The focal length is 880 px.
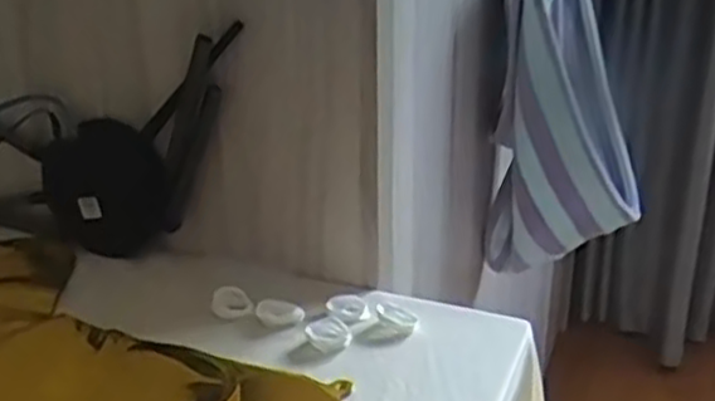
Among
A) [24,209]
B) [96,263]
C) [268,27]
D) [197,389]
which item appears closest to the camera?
[197,389]

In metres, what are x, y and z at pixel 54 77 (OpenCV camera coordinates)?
(-0.255, -0.104, 0.736)

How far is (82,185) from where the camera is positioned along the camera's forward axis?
731 millimetres

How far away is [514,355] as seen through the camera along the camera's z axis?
60.7cm

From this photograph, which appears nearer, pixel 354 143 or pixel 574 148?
pixel 354 143

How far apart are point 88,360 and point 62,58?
0.890ft

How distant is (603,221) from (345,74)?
18.80 inches

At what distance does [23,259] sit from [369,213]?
13.57 inches

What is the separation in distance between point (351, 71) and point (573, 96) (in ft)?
1.13

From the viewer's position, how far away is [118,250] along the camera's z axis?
2.457 ft

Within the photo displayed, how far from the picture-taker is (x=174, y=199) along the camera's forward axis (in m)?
0.72

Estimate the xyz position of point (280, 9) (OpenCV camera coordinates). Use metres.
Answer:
(-0.055, -0.136, 0.630)

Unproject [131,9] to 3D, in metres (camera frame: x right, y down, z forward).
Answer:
(-0.175, -0.148, 0.681)

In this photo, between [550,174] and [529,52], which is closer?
[529,52]

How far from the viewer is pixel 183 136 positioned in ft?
2.28

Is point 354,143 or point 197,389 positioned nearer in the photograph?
point 197,389

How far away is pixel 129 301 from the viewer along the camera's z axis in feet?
2.23

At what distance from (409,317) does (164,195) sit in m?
0.23

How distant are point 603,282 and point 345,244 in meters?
1.32

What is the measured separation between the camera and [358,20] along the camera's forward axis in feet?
2.02

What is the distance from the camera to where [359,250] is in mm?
692

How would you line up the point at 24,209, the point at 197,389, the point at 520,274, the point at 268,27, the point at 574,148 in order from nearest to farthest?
the point at 197,389, the point at 268,27, the point at 24,209, the point at 574,148, the point at 520,274

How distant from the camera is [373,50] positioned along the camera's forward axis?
627 mm
